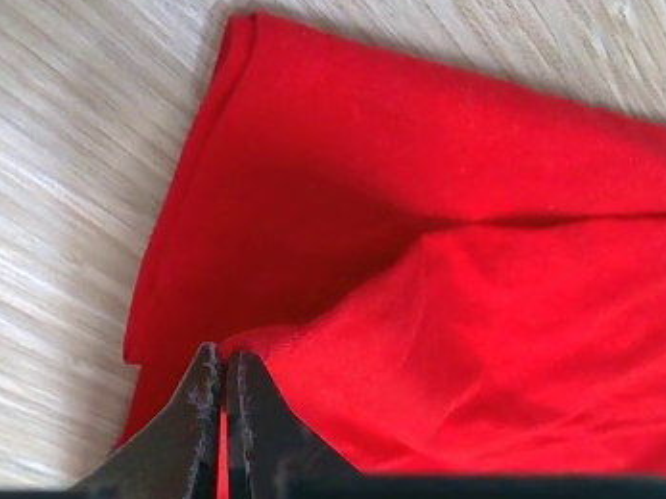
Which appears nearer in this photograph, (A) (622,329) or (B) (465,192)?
(B) (465,192)

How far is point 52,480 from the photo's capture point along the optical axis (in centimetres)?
25.2

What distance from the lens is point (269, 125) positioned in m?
0.20

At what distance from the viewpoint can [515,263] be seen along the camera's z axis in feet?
0.85

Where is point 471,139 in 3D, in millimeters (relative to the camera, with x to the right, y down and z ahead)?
(39, -32, 224)

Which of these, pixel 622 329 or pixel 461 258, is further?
pixel 622 329

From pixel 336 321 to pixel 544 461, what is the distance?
14.9 centimetres

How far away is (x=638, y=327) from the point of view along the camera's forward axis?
0.30 meters

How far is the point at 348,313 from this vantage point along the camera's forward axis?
0.792 feet

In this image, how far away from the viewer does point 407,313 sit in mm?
252

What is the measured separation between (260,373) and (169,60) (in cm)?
9.2

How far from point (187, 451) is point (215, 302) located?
14.0 centimetres

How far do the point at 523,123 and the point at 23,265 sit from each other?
0.488ft

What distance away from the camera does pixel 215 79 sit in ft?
0.61

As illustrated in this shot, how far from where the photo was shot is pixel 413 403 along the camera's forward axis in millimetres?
273

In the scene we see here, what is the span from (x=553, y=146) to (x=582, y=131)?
0.033 feet

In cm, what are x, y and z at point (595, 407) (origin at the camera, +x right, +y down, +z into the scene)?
(10.8, 6.6, 32.4)

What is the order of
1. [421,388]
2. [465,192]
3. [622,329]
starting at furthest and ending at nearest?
[622,329]
[421,388]
[465,192]

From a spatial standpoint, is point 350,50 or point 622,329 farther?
point 622,329

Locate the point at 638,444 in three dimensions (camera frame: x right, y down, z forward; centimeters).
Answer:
(13.8, 8.9, 35.6)

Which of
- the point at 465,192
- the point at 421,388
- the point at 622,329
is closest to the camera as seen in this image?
the point at 465,192

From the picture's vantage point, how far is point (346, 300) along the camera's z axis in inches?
9.40

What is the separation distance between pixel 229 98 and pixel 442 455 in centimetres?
17.6
